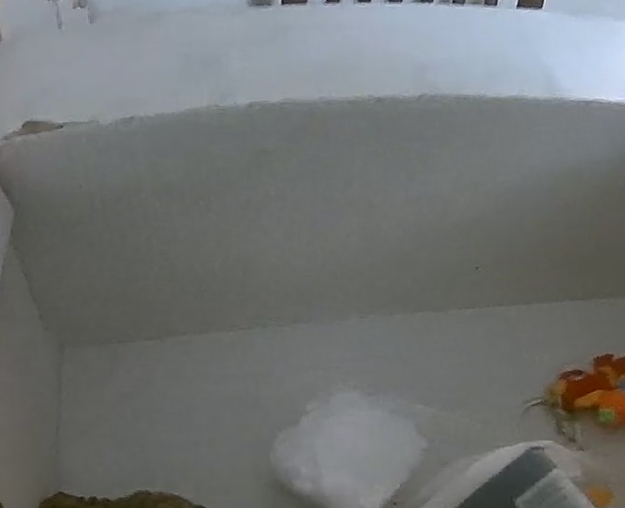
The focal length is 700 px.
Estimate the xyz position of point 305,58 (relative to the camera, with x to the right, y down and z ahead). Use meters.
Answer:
(-0.004, -0.127, 0.442)

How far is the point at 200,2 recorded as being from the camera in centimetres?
112.2

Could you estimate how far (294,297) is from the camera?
0.280 meters

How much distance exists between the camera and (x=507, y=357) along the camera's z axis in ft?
0.935

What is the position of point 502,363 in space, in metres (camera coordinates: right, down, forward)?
(0.080, 0.044, 0.283)

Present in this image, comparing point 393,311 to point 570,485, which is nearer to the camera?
point 570,485

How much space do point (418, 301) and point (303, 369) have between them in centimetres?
5.7

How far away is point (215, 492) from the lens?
0.240m

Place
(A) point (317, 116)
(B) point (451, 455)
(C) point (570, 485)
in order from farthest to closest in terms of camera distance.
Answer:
(B) point (451, 455)
(A) point (317, 116)
(C) point (570, 485)

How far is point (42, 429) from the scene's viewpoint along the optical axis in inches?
9.07

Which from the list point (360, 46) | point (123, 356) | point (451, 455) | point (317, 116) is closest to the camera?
point (317, 116)

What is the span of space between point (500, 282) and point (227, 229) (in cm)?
12.0

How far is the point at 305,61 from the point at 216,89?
0.063 m

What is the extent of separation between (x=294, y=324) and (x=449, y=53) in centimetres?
25.4

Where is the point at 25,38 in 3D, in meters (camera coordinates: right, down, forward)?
(-0.205, -0.164, 0.466)

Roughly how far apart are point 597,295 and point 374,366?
113 mm

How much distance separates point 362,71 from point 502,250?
0.650 feet

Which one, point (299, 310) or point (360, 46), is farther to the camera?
point (360, 46)

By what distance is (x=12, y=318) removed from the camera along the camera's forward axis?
0.219 metres

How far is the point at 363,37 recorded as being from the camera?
463mm

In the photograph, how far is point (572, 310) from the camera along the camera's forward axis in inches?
11.94

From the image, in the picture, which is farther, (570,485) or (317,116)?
(317,116)

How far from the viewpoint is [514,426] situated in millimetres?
263
